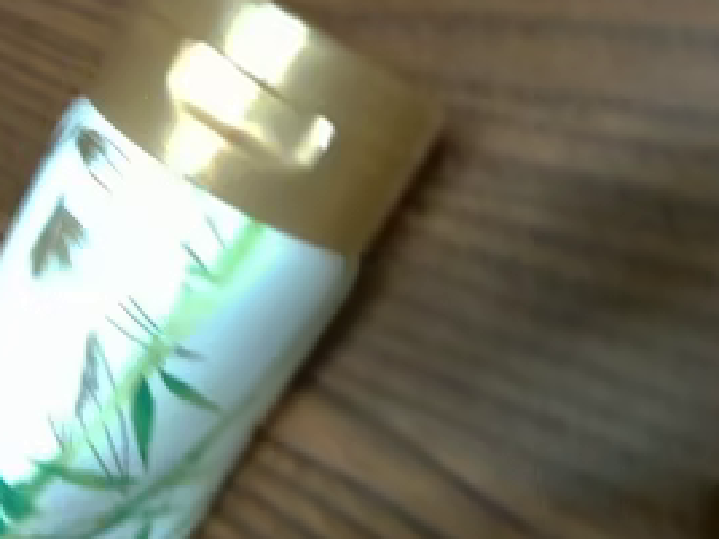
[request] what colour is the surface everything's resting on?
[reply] It's brown, with darker grain lines.
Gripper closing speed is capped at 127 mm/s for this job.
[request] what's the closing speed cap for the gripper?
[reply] 127 mm/s
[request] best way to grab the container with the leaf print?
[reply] Grip across its sides, gently
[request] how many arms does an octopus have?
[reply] An octopus has eight arms.
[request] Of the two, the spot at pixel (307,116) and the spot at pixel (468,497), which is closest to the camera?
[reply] spot at pixel (307,116)
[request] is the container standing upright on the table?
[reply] No, it's lying on its side
